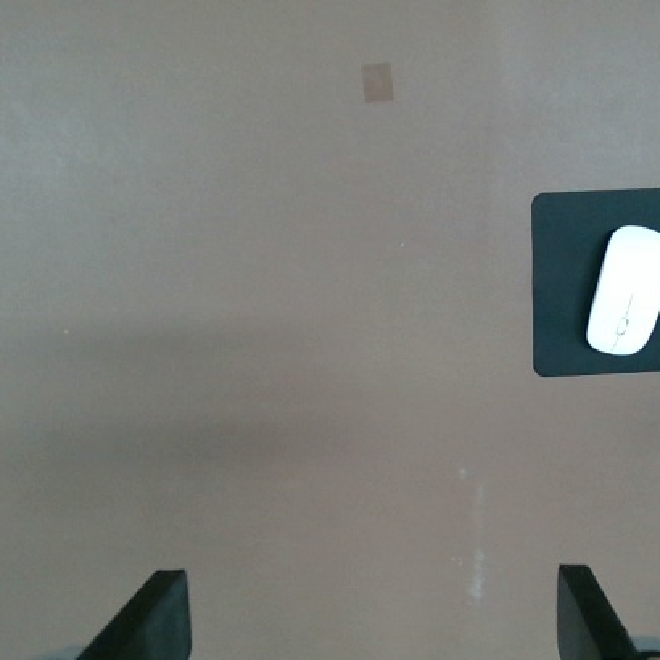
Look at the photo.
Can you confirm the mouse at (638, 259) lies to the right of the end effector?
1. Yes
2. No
1
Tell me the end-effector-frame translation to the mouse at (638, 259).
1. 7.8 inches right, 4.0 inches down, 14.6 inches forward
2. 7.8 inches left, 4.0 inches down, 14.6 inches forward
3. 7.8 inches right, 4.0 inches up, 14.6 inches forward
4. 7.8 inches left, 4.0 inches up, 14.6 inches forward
3
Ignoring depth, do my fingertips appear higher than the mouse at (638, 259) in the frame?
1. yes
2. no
2
